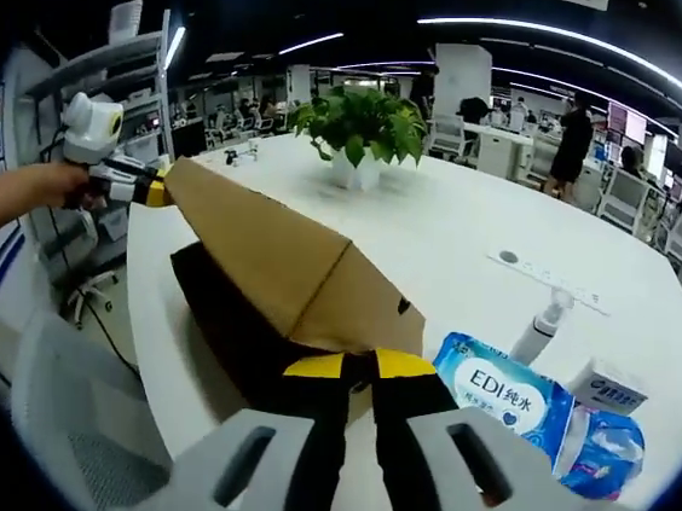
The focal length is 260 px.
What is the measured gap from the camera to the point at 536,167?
2058 millimetres

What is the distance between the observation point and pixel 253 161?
104.3 cm

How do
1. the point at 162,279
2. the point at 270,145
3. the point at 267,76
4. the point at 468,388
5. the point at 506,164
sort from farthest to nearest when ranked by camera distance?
the point at 267,76, the point at 506,164, the point at 270,145, the point at 162,279, the point at 468,388

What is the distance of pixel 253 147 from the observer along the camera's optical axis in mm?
1115

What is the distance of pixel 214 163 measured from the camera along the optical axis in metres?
1.08

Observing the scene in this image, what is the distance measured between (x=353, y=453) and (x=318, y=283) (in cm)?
20.3

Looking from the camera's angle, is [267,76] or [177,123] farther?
[267,76]

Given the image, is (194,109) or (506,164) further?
(194,109)

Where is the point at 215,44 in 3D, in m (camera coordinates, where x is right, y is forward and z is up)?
(-2.872, 3.590, 4.502)

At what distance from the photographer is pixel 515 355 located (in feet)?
0.71

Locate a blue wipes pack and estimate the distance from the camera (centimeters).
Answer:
(509, 394), 17.9 centimeters

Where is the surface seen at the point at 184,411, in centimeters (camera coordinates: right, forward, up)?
(-17.8, 20.6, -17.7)

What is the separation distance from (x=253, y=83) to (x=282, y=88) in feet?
2.66

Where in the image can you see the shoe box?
[231,321]

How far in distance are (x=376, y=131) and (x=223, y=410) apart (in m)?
0.63

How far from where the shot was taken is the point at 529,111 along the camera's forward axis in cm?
376.5

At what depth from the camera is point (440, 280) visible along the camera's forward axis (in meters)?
0.38

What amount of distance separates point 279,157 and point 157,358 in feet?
3.30

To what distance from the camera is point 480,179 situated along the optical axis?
31.80 inches
